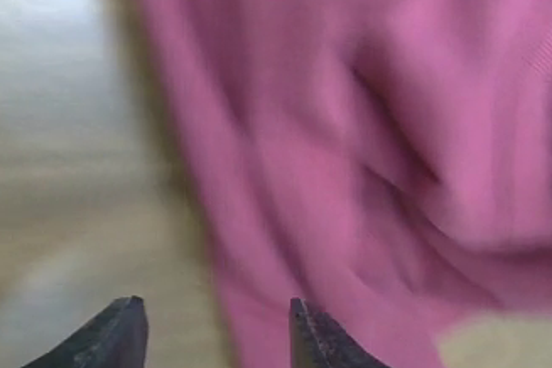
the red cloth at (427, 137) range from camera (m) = 0.207
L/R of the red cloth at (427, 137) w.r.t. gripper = right
